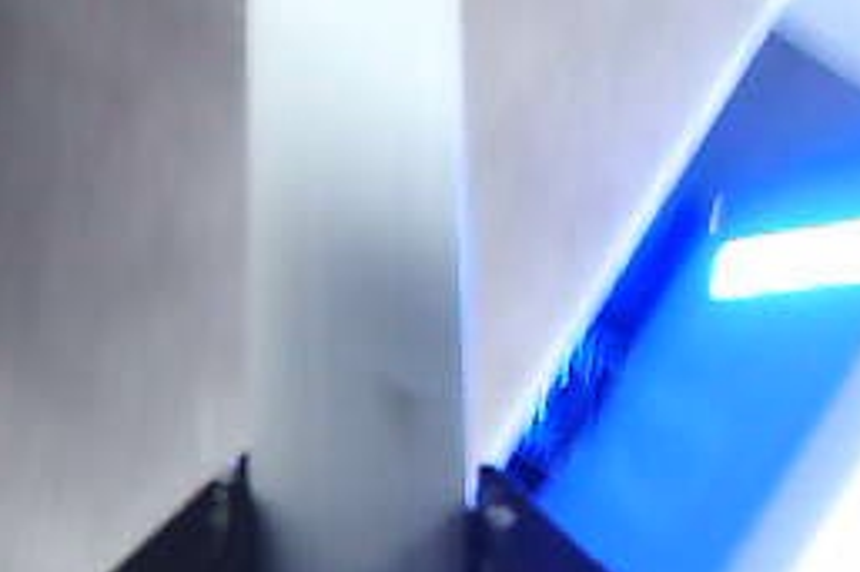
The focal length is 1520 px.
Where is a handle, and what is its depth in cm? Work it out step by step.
Location: (353, 182)
Edge pixels: (254, 210), (464, 210)
Apparent span = 464 - 254 = 210 px
True span ~ 1.6 cm
Distance from the camera = focal length * true span / apparent span = 1520 * 1.6 / 210 = 11.6 cm
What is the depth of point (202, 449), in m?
0.233
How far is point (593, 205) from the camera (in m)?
0.241
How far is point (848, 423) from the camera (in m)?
0.257
